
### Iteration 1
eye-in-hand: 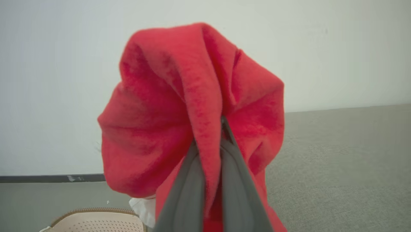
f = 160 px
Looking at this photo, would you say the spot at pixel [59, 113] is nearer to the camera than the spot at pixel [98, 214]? No
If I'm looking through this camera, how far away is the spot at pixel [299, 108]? I'd estimate 55.8 cm.

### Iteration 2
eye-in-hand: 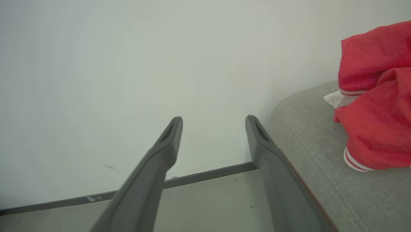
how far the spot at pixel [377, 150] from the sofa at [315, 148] The distance is about 7.9 cm.
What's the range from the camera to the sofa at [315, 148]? It's about 21.8 cm away.
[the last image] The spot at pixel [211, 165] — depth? Estimated at 56.4 cm.
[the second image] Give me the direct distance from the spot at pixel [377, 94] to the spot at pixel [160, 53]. approx 34.0 cm
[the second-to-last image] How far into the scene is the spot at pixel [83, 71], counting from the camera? Approximately 48.6 cm.
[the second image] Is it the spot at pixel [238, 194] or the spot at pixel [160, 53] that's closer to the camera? The spot at pixel [160, 53] is nearer.
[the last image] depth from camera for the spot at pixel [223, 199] Roughly 52.9 cm.
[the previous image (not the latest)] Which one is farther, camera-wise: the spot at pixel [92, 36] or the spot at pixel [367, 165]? Farther: the spot at pixel [92, 36]
